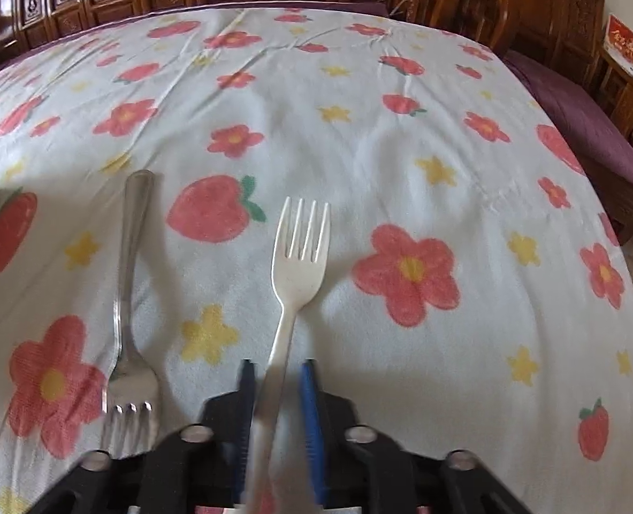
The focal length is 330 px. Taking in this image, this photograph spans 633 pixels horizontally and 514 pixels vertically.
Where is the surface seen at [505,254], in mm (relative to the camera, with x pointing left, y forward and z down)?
(-111, 171, -4)

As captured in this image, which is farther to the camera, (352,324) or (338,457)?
(352,324)

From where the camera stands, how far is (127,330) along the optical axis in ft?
0.420

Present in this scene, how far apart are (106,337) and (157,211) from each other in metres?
0.076

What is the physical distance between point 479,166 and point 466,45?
35.1cm

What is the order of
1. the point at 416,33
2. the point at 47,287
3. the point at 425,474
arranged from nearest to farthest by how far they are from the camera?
the point at 425,474
the point at 47,287
the point at 416,33

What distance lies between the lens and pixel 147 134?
8.14 inches

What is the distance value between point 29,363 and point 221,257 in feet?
0.382

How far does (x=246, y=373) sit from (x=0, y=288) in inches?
6.71

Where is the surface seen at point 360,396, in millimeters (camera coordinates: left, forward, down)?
(-19, 123, 55)

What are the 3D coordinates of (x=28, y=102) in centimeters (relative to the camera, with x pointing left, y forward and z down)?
(35.6, 26.5, -21.7)

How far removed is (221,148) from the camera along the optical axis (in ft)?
0.650

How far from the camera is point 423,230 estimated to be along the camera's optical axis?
0.566 ft

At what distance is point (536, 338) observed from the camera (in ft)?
0.469

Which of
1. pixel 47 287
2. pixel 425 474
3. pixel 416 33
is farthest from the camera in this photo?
pixel 416 33

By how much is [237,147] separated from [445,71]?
26.8 centimetres

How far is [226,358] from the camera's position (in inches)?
4.98

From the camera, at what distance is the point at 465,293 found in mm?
153

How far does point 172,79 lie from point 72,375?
269 millimetres

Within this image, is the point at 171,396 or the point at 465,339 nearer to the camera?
the point at 171,396

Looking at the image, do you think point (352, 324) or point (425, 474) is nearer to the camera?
point (425, 474)

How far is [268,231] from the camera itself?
0.163m

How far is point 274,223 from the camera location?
0.166 m
